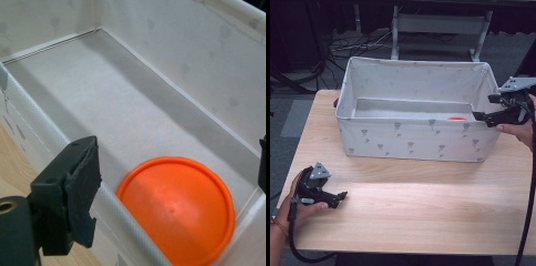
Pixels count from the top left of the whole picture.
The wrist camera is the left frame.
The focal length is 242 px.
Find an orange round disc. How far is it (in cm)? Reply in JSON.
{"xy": [176, 208], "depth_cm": 31.2}
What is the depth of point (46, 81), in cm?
40.6
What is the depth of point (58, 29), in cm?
44.9
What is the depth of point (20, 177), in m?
0.309
